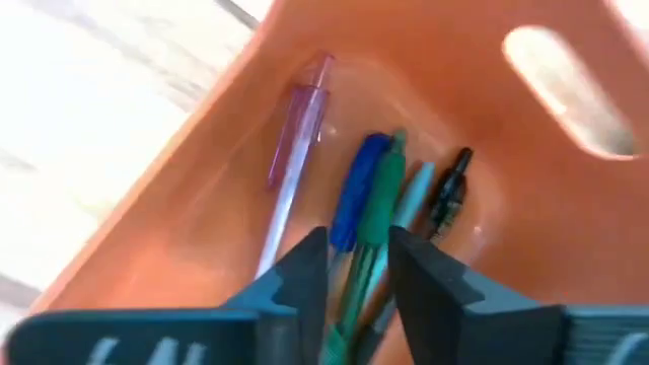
- Looking at this frame, how far are the fingertips from the salmon bin at [203, 233]?
- 6.8 cm.
- With respect to the gripper, is the green pen at [385, 188] located on the left or on the right?
- Right.
- How far ahead of the fingertips, along the gripper's axis, is the green pen at [385, 188]?
- 2.9 cm.
